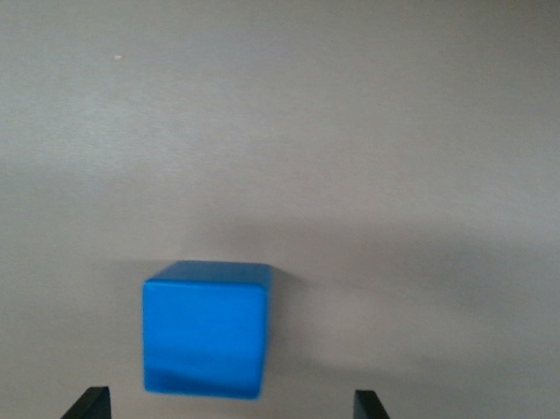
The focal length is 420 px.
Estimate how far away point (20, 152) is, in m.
0.21
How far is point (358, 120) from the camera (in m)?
0.20
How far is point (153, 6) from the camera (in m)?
0.20
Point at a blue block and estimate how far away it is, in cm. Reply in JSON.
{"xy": [204, 306], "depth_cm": 16.4}
